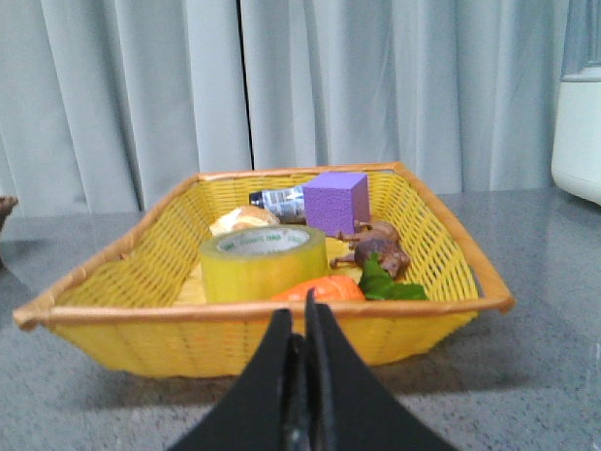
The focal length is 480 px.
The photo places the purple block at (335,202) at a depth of 0.536 meters.
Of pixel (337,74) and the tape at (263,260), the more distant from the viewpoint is pixel (337,74).
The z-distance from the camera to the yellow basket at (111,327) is 0.285 meters.
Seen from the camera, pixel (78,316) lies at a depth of 0.275 meters.
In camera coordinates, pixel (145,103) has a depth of 0.746 meters.
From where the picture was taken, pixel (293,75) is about 0.735 meters away.
